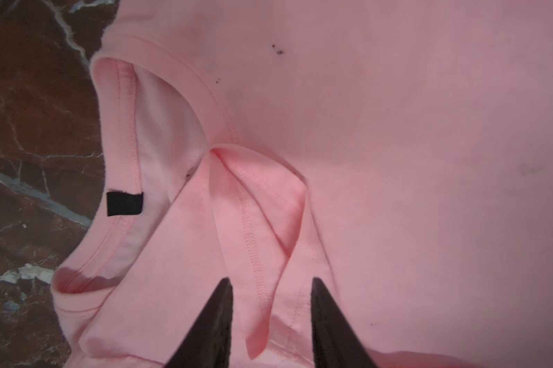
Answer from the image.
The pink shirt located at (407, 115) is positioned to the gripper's right.
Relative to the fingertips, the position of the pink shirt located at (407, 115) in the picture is higher.
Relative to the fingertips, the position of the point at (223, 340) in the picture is lower.
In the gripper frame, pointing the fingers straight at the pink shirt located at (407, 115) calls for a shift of 8.8 cm to the right and 4.6 cm up.
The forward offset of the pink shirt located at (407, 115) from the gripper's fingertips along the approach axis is 8.0 cm.
